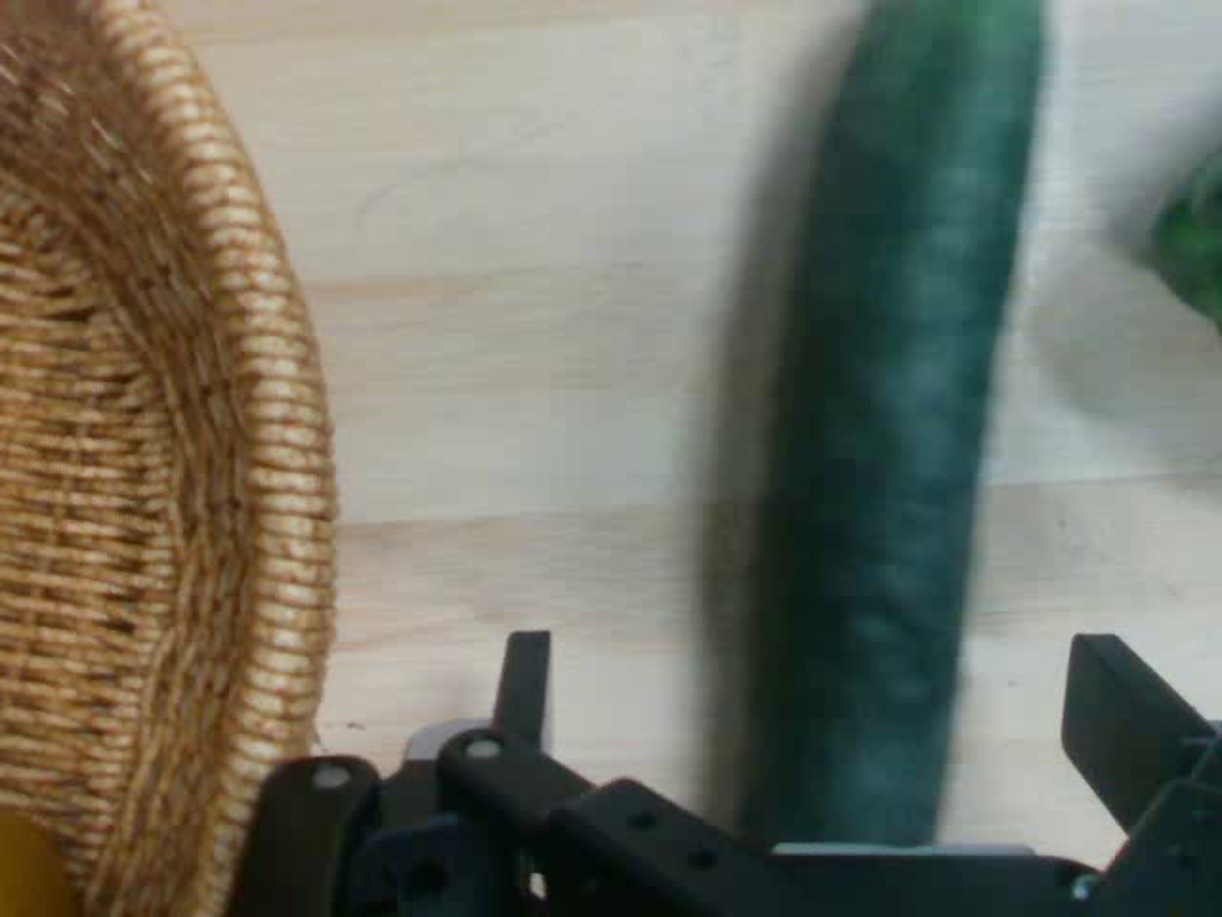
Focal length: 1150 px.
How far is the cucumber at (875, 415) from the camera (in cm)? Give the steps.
Physical size: about 3.6 cm
Edges: (776, 402), (984, 430)
Size in the image = sqrt((984 - 776)^2 + (430 - 402)^2) = 210 px
Depth = focal length * physical size / size in the image = 1150 * 3.6 / 210 = 19.7 cm
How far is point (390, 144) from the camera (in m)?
0.227
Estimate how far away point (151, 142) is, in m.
0.156
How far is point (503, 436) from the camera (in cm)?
22.3
